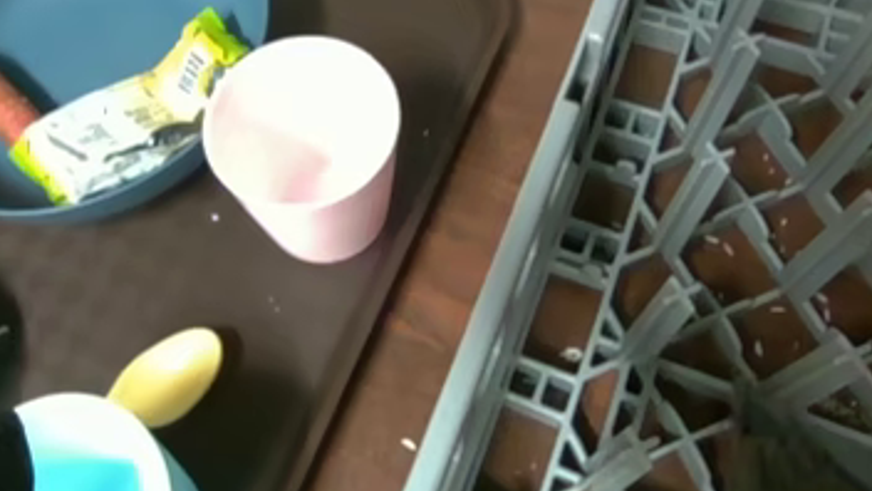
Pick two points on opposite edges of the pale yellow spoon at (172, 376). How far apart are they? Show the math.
Real span: about 3.2 cm
Opposite edges: (146, 350), (197, 401)
Apparent span = sqrt((197 - 146)^2 + (401 - 350)^2) = 72 px
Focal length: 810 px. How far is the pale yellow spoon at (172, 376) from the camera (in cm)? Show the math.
Distance from the camera = focal length * real span / apparent span = 810 * 3.2 / 72 = 36.0 cm
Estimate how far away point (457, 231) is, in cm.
37.0
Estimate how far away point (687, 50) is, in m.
0.388
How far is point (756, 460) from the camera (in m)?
0.090
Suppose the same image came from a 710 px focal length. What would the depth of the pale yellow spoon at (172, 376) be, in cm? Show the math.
Distance from the camera = focal length * real span / apparent span = 710 * 3.2 / 72 = 31.6 cm
